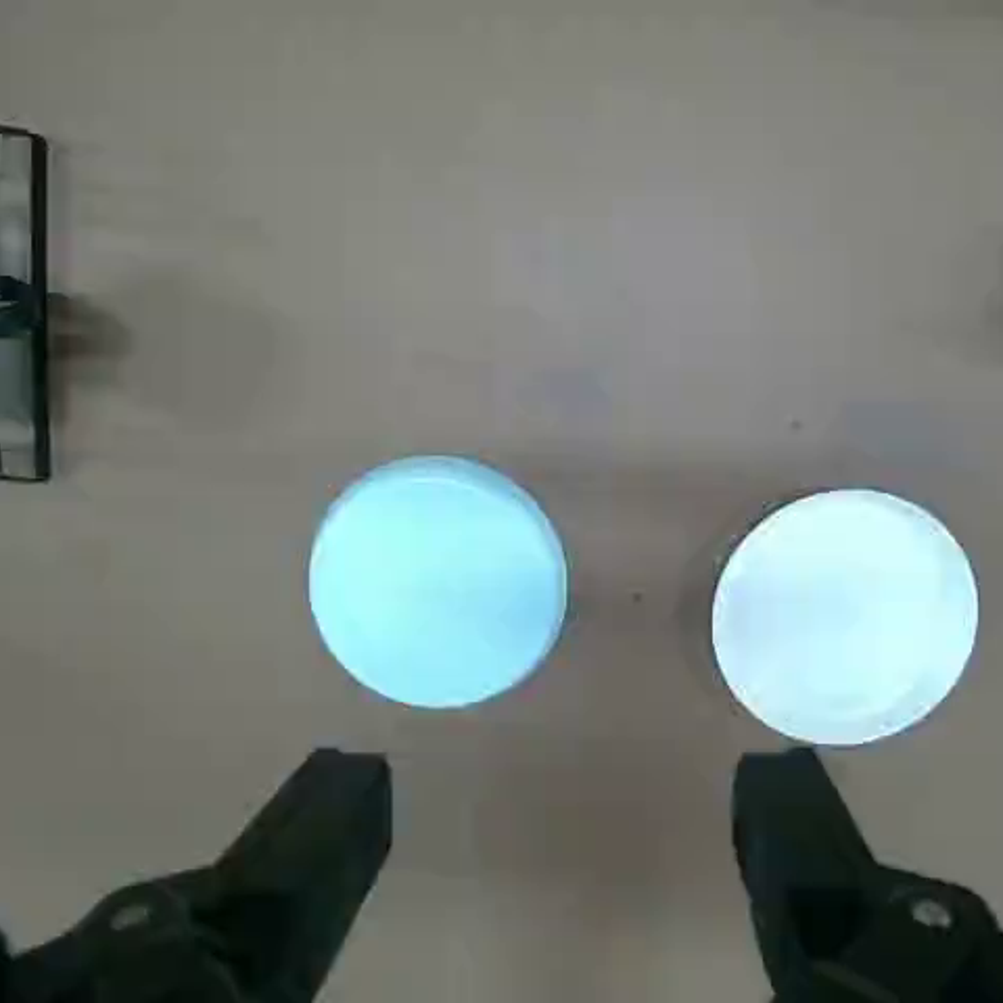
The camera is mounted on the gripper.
i wonder if the blue plate at pixel [435, 581] is wider than 10 centimetres
Reply YES or NO.
YES.
The white plate at pixel [847, 619]: how wide? A rough figure will do.
18 centimetres.
What depth does the camera see the white plate at pixel [847, 619] at? A rough figure will do.
57 centimetres.
The blue plate at pixel [435, 581] — depth? A rough figure will do.
54 centimetres.
